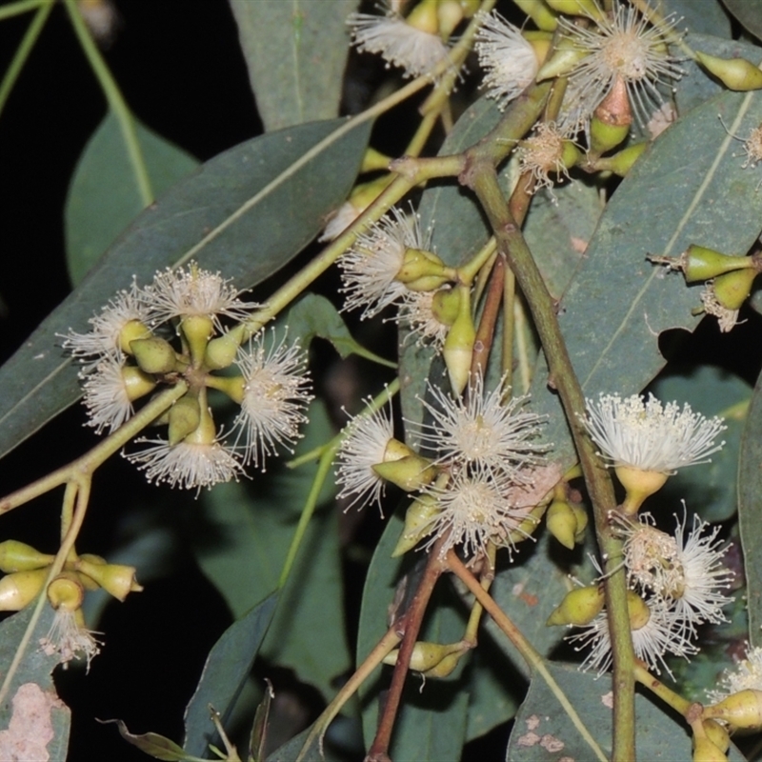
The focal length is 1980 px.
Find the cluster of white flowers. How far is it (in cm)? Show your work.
Pixel: (156, 363)
Edges: (95, 315), (291, 443)
Apparent size = √((291 - 95)² + (443 - 315)²) = 234 px
Physical size ≈ 3.4 cm
Distance from the camera = focal length × physical size / apparent size = 1980 × 3.4 / 234 = 28.8 cm
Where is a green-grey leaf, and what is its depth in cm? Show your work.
Pixel: (264, 557)
Edges: (261, 477), (327, 697)
Apparent size = √((327 - 261)² + (697 - 477)²) = 230 px
Physical size ≈ 4.0 cm
Distance from the camera = focal length × physical size / apparent size = 1980 × 4.0 / 230 = 34.4 cm
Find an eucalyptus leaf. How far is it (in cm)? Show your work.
Pixel: (113, 189)
Edges: (66, 257), (153, 131)
Apparent size = √((153 - 66)² + (257 - 131)²) = 153 px
Physical size ≈ 2.9 cm
Distance from the camera = focal length × physical size / apparent size = 1980 × 2.9 / 153 = 37.5 cm
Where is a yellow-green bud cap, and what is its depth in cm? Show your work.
Pixel: (460, 344)
Edges: (455, 393), (466, 286)
Apparent size = √((466 - 455)² + (393 - 286)²) = 108 px
Physical size ≈ 1.5 cm
Distance from the camera = focal length × physical size / apparent size = 1980 × 1.5 / 108 = 27.5 cm
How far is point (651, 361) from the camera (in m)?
0.28
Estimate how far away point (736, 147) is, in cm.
28.1
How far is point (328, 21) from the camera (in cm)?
32.1
